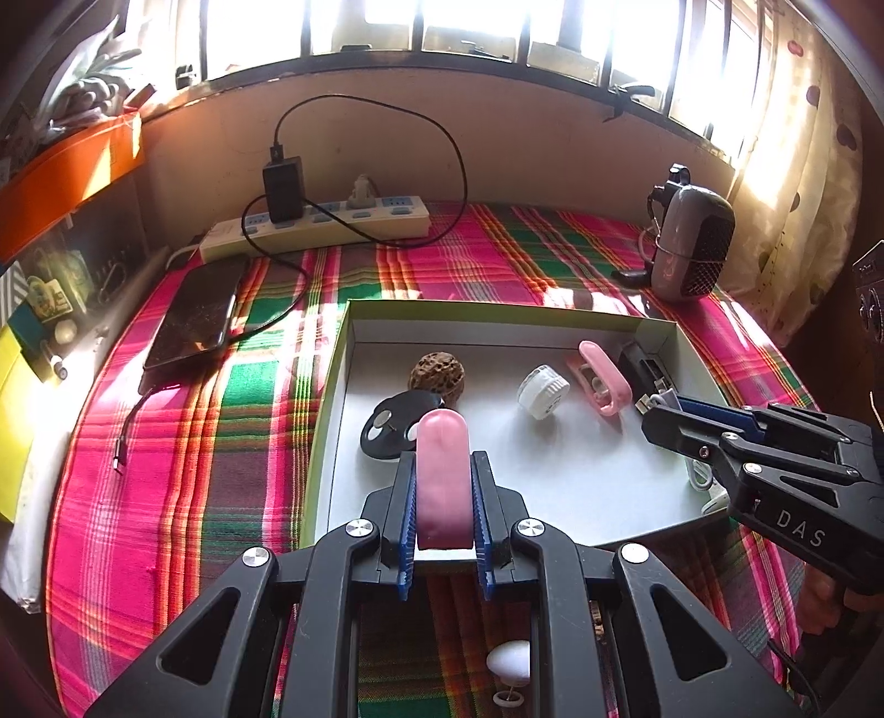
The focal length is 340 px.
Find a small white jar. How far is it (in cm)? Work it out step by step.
Location: (542, 389)
Edges: (526, 411), (557, 373)
Apparent size = sqrt((557 - 526)^2 + (411 - 373)^2) = 49 px
True size ≈ 2.7 cm
Distance from the camera = focal length * true size / apparent size = 340 * 2.7 / 49 = 18.7 cm
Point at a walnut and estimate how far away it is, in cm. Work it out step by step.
Location: (436, 372)
Edges: (415, 364), (463, 389)
Apparent size = sqrt((463 - 415)^2 + (389 - 364)^2) = 54 px
True size ≈ 2.9 cm
Distance from the camera = focal length * true size / apparent size = 340 * 2.9 / 54 = 18.3 cm
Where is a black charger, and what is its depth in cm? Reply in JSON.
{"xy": [284, 190], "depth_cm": 28.8}
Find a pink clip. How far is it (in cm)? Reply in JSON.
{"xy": [602, 381], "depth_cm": 18.6}
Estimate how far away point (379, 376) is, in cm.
20.2
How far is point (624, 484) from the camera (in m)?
0.165
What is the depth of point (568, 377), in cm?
21.4
